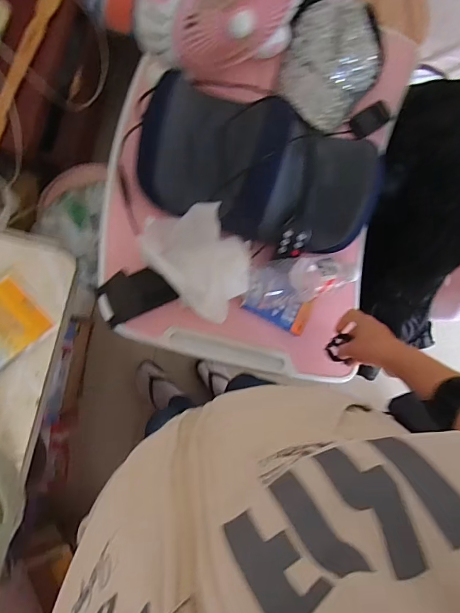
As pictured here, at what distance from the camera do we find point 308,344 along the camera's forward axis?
72.1 cm

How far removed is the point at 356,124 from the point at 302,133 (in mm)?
208

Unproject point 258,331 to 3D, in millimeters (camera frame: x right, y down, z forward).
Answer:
(52, 45, 721)

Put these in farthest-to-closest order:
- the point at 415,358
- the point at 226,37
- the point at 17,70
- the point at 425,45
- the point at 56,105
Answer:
the point at 425,45 → the point at 56,105 → the point at 17,70 → the point at 226,37 → the point at 415,358

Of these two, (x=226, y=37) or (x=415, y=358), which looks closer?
(x=415, y=358)

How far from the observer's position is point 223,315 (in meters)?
0.598

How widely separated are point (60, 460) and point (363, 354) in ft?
3.183

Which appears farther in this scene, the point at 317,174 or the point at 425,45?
the point at 425,45

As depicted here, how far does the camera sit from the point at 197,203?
1.976ft

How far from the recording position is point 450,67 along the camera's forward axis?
3.268ft

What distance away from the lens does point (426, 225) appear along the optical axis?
2.236 ft

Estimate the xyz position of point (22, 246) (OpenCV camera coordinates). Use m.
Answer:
(-0.330, -0.096, 0.646)

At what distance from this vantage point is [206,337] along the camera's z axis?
65.3 centimetres

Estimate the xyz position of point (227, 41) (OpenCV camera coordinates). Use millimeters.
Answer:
(-4, -387, 582)

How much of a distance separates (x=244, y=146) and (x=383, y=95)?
0.344m

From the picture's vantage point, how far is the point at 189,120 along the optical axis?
0.552 m

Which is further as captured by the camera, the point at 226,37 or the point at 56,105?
the point at 56,105

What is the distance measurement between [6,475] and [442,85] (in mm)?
807

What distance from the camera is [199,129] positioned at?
559 mm

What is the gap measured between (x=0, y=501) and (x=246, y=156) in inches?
18.42

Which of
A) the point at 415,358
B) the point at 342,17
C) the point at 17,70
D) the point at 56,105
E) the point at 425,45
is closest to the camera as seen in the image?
the point at 415,358

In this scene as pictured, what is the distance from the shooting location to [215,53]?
23.32 inches

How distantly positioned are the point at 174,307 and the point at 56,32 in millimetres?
630
